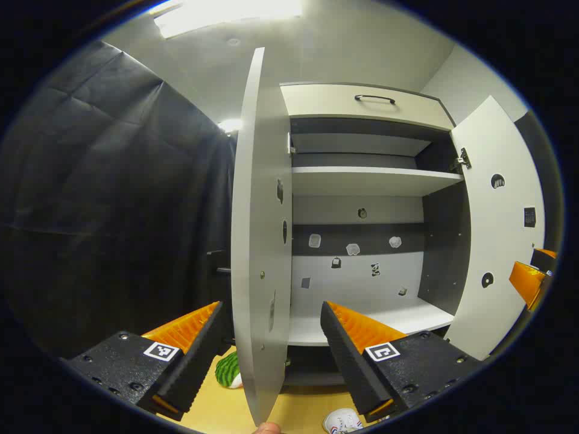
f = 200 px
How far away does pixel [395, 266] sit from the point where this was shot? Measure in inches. It's about 23.0 inches away.
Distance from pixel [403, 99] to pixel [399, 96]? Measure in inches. Somewhere around 0.6 inches.
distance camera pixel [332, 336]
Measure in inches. Around 4.1 inches.
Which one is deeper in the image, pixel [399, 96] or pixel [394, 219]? Pixel [394, 219] is deeper.
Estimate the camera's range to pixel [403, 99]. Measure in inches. It's 16.4 inches away.
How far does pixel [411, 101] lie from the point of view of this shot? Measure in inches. It's 16.1 inches away.
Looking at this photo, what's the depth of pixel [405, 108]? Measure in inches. 16.0 inches.
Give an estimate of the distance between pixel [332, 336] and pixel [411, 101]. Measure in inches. Straight line: 27.1 inches.
